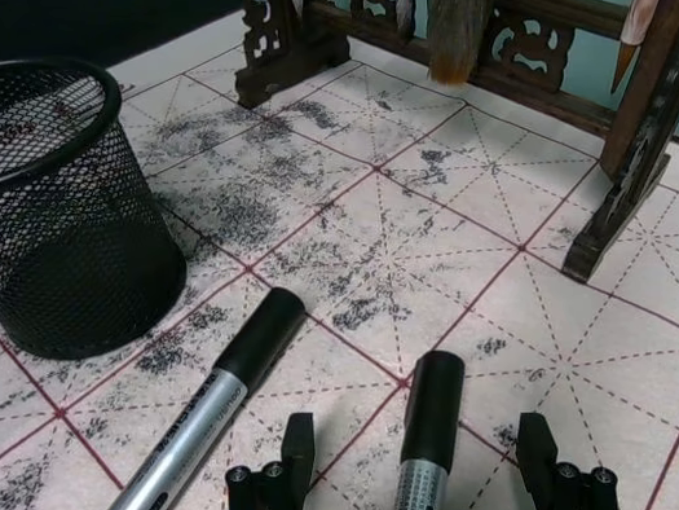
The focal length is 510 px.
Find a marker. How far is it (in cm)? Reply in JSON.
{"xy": [259, 344], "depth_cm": 20.9}
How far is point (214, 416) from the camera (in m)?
0.191
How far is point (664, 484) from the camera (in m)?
0.184
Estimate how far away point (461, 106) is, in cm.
35.3
